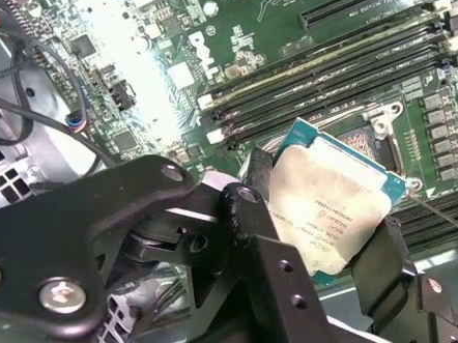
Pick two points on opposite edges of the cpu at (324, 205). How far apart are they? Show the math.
Actual size ≈ 4.2 cm
Endpoints: (271, 174), (371, 234)
Size in the image = √((371 − 271)² + (234 − 174)²) = 117 px
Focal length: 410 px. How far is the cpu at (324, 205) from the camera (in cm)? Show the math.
Depth = focal length × actual size ÷ size in the image = 410 × 4.2 ÷ 117 = 14.7 cm
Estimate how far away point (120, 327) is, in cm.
33.5
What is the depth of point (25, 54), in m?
0.244
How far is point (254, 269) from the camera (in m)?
0.083
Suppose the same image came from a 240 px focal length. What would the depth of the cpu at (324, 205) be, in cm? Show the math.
Depth = focal length × actual size ÷ size in the image = 240 × 4.2 ÷ 117 = 8.6 cm
